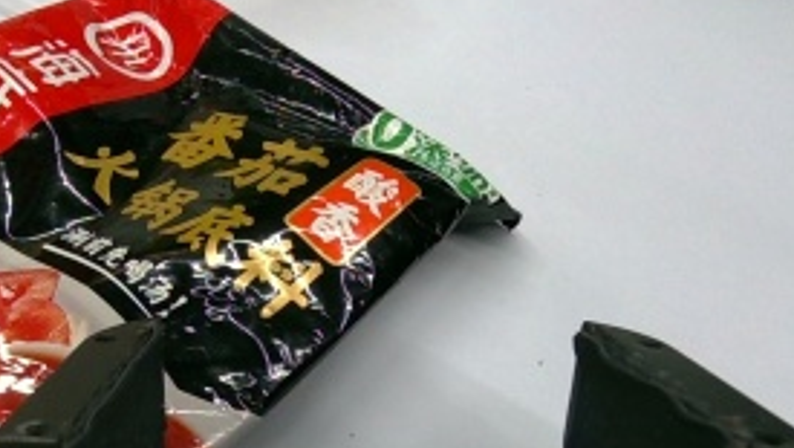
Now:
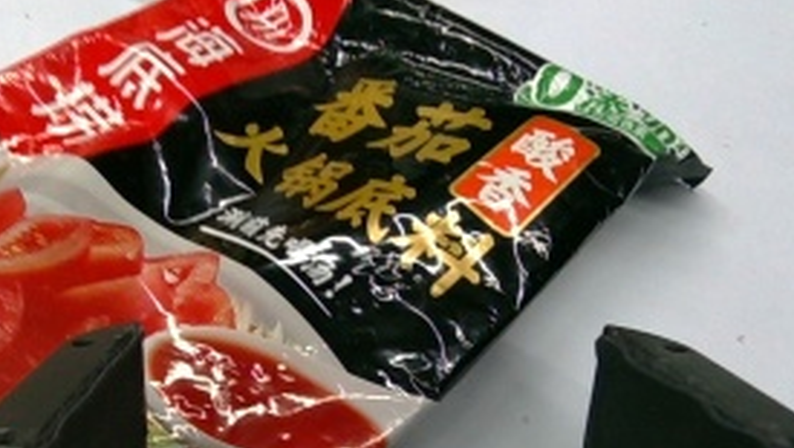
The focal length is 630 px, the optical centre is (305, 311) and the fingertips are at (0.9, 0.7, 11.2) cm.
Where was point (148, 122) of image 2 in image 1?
out of view
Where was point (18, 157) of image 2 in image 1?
out of view
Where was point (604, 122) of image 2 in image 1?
[426, 167]
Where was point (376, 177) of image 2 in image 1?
[219, 205]
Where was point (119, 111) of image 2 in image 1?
out of view
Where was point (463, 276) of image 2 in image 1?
[292, 299]
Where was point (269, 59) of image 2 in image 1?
[127, 85]
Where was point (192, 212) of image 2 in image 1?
[35, 230]
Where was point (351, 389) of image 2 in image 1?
[178, 403]
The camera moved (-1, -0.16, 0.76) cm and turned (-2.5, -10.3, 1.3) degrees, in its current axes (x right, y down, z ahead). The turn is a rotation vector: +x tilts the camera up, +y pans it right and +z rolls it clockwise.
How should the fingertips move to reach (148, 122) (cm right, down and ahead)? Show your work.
Match in image 1: out of view, so can't triangulate
Depth: about 15.7 cm
Right of the camera = (x - centre x) * depth / focal length = (148 - 305) * 15.7 / 630 = -3.9 cm
Down from the camera = (y - centre y) * depth / focal length = (122 - 311) * 15.7 / 630 = -4.7 cm
Offset = (right, down, depth) - fingertips = (-3.9, -4.7, 15.7) - (0.9, 0.7, 11.2) = (-4.8, -5.4, 4.5) cm
Between the fingers? no
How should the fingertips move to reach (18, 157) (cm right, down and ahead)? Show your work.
Match in image 1: out of view, so can't triangulate
Depth: about 14.8 cm
Right of the camera = (x - centre x) * depth / focal length = (18 - 305) * 14.8 / 630 = -6.7 cm
Down from the camera = (y - centre y) * depth / focal length = (157 - 311) * 14.8 / 630 = -3.6 cm
Offset = (right, down, depth) - fingertips = (-6.7, -3.6, 14.8) - (0.9, 0.7, 11.2) = (-7.6, -4.3, 3.6) cm
Between the fingers? no
